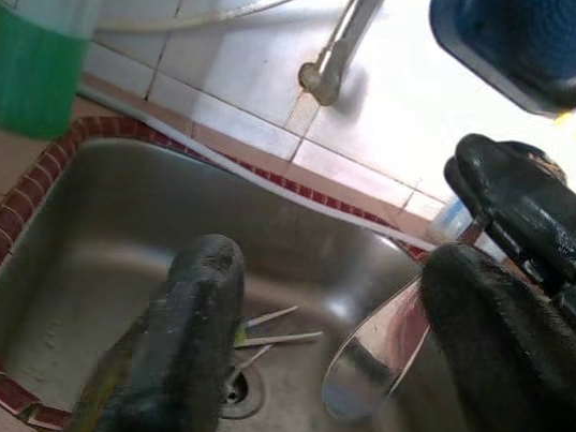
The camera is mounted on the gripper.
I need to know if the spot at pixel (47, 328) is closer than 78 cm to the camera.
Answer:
Yes
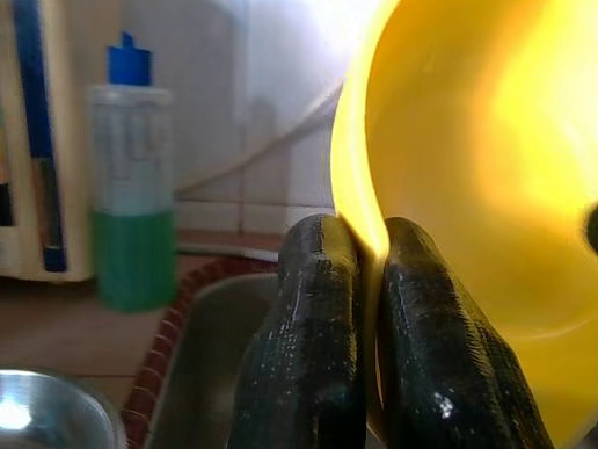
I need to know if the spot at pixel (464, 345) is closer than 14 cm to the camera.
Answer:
Yes
